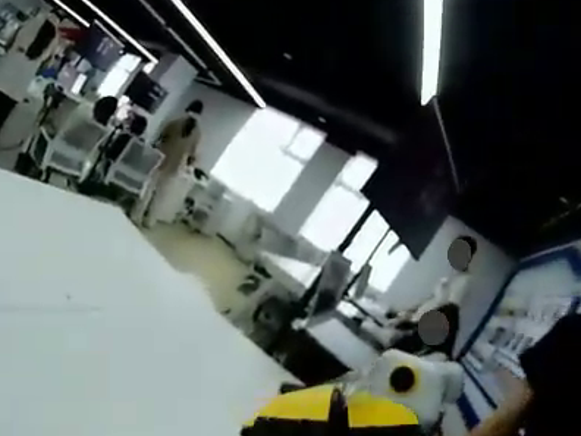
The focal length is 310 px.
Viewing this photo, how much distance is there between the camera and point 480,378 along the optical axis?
2.488m

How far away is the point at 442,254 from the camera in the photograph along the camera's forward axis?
425.7cm

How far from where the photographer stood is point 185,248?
379.5 cm

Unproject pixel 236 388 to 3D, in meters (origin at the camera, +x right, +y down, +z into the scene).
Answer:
(-0.124, 0.351, 0.578)

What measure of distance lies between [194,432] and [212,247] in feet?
14.228

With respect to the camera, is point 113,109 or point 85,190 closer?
point 113,109

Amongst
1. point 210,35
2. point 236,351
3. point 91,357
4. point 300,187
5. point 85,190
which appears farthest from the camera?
point 300,187

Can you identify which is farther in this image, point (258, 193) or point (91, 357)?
point (258, 193)

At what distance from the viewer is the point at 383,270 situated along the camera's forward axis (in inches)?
172.71

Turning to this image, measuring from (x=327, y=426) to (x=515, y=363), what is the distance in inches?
120.40

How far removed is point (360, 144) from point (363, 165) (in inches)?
13.92

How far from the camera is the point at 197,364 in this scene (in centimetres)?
57.8

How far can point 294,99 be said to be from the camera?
187.22 inches

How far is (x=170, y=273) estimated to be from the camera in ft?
3.064

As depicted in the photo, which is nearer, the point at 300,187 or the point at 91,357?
the point at 91,357

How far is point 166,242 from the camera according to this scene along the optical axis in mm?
3560

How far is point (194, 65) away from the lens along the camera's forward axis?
563.5 centimetres

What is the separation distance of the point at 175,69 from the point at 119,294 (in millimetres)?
6022

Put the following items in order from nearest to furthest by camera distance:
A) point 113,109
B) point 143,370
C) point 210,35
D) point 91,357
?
1. point 91,357
2. point 143,370
3. point 113,109
4. point 210,35

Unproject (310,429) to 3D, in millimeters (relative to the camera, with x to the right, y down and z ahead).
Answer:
(3, 57, 70)

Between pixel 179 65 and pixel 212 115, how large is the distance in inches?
50.87

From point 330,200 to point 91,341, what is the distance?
15.151ft

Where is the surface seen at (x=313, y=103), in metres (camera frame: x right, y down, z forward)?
(0.303, -1.759, 4.551)
